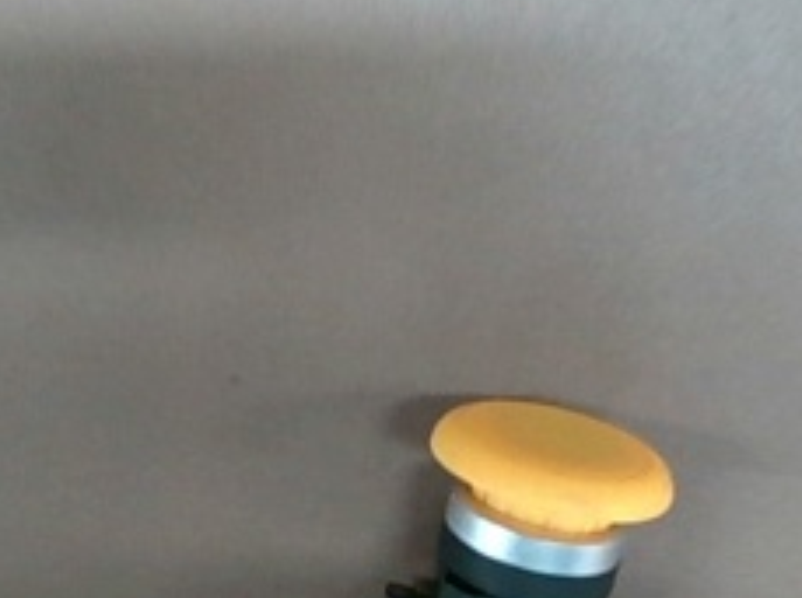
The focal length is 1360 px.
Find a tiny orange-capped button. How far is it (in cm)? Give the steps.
Position in the image: (558, 473)
Edges: (431, 437), (671, 502)
Size in the image = sqrt((671 - 431)^2 + (502 - 437)^2) = 249 px
True size ≈ 3.9 cm
Distance from the camera = focal length * true size / size in the image = 1360 * 3.9 / 249 = 21.3 cm
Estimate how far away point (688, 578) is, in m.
0.239
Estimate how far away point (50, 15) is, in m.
0.215
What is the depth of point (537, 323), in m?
0.227
